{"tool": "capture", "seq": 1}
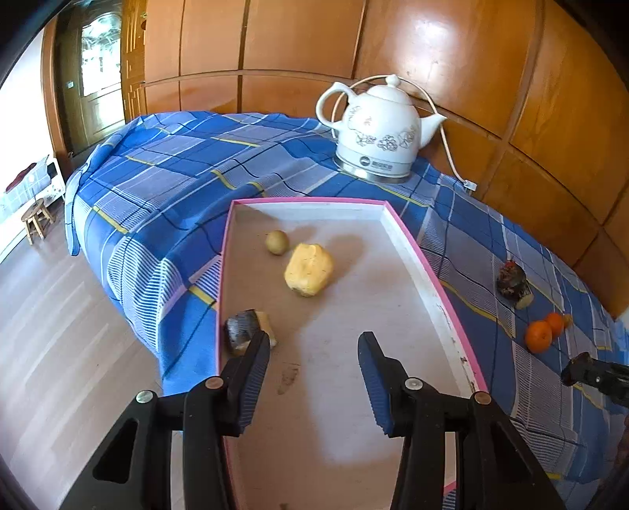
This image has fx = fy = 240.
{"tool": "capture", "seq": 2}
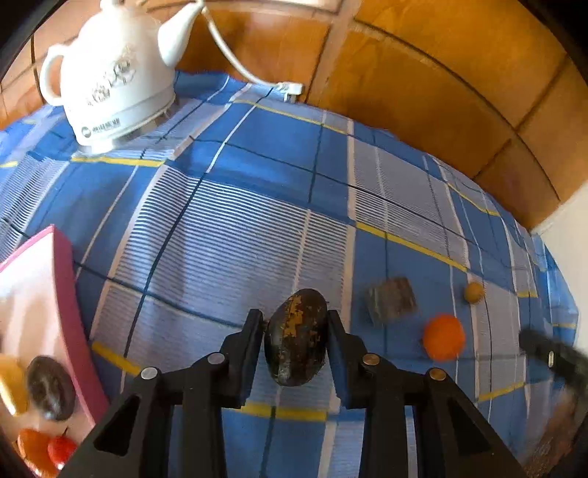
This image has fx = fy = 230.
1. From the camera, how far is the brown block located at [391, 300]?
13.7 cm
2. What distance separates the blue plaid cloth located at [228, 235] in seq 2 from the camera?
15.6 cm
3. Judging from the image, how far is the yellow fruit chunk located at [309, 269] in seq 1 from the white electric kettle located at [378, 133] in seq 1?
27.4 cm
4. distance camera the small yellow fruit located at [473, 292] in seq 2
18.2 cm
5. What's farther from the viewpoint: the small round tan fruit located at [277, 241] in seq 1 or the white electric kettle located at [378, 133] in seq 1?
The white electric kettle
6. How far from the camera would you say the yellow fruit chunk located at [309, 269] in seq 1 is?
20.0 cm
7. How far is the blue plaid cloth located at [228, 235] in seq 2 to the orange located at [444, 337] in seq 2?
17.8 cm
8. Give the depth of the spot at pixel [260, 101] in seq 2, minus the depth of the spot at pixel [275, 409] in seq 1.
11.4 cm
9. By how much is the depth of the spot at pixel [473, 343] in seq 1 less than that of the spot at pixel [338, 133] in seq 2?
6.6 cm
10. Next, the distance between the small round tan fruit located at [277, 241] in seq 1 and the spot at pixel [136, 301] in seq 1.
15.8 cm
